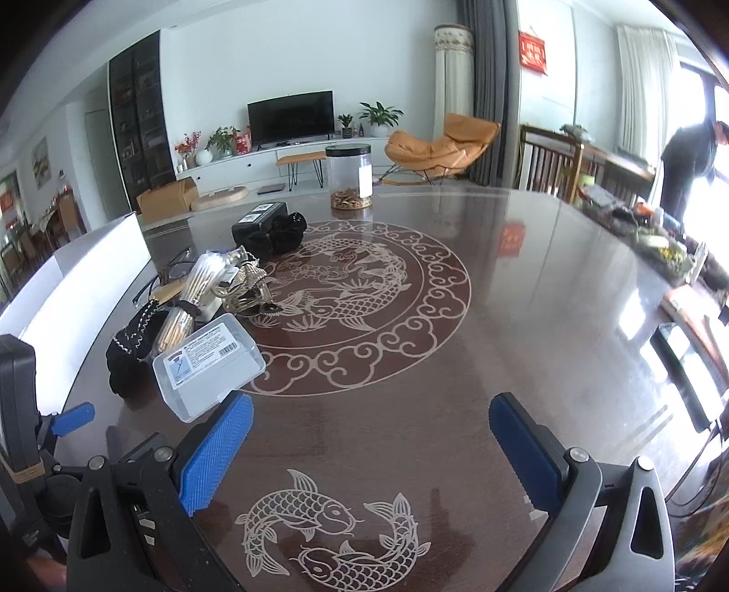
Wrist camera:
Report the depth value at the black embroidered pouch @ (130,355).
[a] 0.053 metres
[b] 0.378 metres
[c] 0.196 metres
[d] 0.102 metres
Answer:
c
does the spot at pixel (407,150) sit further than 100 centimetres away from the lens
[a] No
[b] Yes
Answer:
b
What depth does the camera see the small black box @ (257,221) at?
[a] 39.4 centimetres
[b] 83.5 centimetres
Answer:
a
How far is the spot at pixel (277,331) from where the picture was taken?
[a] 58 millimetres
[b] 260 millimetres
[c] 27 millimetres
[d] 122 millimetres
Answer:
b
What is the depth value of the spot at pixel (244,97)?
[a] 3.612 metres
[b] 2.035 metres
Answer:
b
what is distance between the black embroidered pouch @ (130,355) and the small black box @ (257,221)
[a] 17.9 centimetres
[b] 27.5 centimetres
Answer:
b
